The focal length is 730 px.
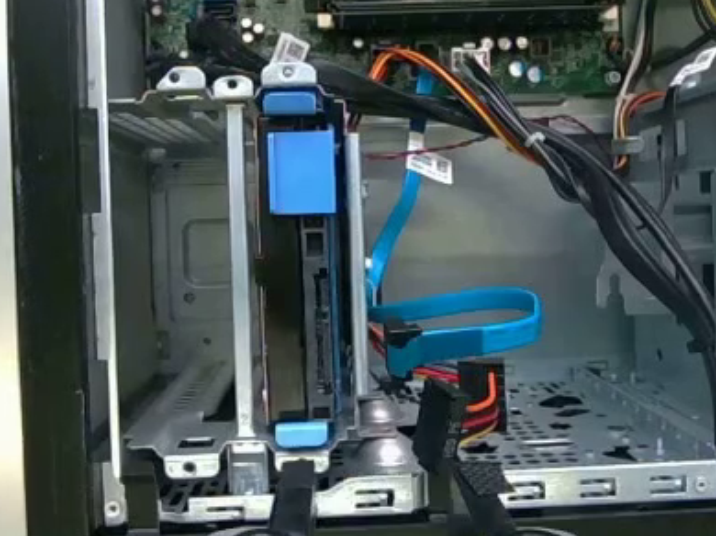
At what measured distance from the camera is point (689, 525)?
227 millimetres

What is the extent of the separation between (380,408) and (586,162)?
141 millimetres

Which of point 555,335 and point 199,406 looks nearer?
point 199,406

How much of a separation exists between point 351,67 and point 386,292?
4.72 inches

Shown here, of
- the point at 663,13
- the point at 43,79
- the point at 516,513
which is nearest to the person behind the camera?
the point at 43,79

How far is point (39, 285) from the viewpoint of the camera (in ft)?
0.692

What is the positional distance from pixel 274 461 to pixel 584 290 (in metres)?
0.226

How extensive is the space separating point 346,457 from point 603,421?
0.132m

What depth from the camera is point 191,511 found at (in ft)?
0.735

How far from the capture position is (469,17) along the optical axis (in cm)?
34.9

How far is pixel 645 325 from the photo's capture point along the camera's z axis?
0.377m

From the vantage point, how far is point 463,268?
39.5cm

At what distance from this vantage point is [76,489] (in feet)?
0.711

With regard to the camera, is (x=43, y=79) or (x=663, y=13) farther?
(x=663, y=13)

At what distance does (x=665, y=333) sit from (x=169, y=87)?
0.263 m

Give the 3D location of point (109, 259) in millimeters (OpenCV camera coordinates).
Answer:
(-75, -3, 218)

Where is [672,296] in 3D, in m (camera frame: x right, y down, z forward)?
(0.115, 0.010, 0.270)

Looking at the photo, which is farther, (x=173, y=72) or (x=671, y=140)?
(x=671, y=140)

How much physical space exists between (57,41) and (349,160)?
0.317 feet

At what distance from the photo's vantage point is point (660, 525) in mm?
226

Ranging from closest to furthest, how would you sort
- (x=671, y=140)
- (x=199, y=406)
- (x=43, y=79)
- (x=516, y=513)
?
(x=43, y=79)
(x=516, y=513)
(x=199, y=406)
(x=671, y=140)

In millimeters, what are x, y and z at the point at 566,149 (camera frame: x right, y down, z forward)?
(91, -52, 317)

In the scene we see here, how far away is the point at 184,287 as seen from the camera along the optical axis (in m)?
0.382
